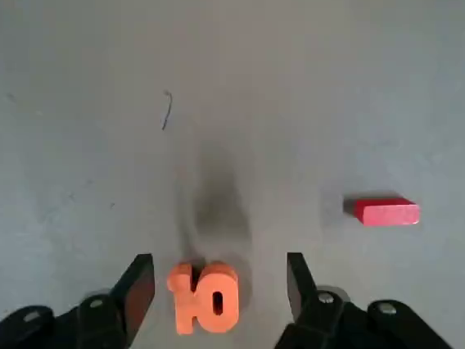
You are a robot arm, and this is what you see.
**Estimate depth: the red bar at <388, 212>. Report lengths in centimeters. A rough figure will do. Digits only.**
17

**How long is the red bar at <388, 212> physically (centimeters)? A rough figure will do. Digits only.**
3

